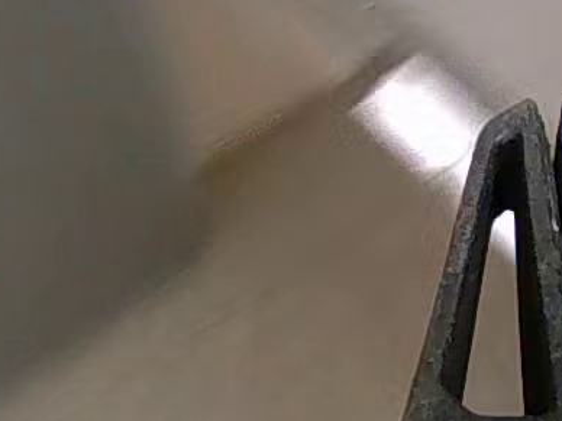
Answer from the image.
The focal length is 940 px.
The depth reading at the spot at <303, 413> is 46 in.
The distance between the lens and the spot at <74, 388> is 47 in.
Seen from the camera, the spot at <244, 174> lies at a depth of 53 in.
